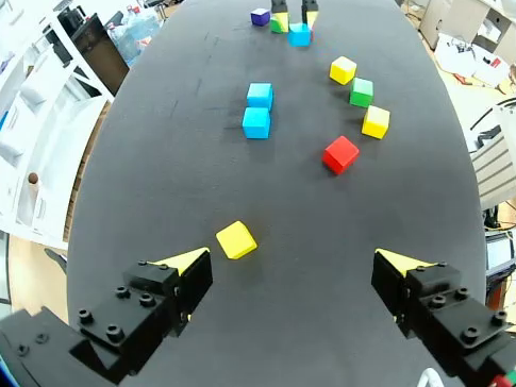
The real-world width of the red cube located at (340, 152) is close to 0.04 m.
Relative to the camera, the end yellow cube located at (343, 69) sits at a depth of 0.31 m.
From the lens, the blue cube located at (255, 117) is about 0.28 m away.
